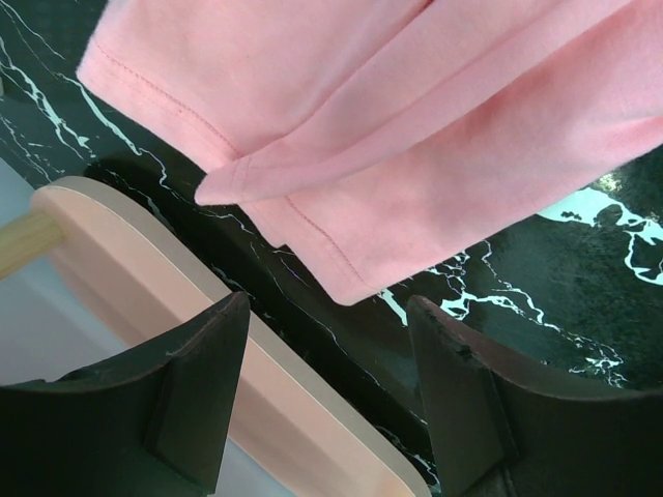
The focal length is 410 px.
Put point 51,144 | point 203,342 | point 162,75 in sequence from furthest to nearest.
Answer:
1. point 51,144
2. point 162,75
3. point 203,342

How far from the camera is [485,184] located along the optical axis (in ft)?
0.483

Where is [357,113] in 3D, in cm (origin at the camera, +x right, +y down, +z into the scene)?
(0.9, -5.0, 14.6)

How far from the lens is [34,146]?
0.296m

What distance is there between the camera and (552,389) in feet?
0.212

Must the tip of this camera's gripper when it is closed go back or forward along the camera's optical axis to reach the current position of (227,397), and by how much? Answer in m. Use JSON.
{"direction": "back", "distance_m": 0.028}

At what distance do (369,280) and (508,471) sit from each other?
0.134 m

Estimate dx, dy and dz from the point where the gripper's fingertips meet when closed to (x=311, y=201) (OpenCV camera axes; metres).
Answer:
(-0.008, -0.043, 0.039)

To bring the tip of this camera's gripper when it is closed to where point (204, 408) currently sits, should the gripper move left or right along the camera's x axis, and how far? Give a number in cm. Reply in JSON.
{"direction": "left", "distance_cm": 3.0}

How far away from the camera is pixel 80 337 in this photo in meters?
0.358

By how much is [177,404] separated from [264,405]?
23.8 cm

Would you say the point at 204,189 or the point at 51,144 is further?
the point at 51,144

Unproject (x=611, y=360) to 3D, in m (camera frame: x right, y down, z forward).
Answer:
(0.123, 0.048, 0.176)

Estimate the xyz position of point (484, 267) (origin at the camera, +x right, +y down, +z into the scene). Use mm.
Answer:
(67, 7, 178)

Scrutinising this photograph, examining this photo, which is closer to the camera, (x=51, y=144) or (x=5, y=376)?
(x=51, y=144)

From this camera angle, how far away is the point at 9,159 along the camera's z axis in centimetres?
32.8

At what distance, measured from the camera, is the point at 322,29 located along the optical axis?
0.148 meters

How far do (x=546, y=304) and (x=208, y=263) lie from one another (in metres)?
0.208

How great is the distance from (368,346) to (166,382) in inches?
7.31

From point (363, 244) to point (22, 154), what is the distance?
0.293 meters

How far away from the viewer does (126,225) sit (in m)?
0.242

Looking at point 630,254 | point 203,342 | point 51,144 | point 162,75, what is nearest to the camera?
point 203,342

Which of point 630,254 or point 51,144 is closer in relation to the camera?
point 630,254

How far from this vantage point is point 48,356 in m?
0.341

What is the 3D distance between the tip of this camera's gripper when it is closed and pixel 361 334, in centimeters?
10.5

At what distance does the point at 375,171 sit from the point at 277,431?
0.797ft

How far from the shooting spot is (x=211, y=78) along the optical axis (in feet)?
0.560
